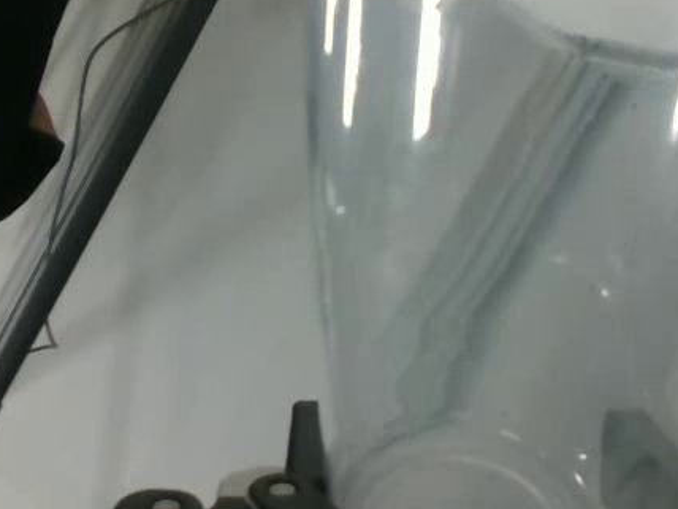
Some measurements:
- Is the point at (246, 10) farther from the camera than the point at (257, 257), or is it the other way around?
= point at (246, 10)
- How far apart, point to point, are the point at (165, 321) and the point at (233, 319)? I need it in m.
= 0.19
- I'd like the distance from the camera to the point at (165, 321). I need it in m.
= 1.49
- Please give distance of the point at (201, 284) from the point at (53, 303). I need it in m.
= 0.72
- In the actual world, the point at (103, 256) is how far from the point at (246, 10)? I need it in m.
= 0.52
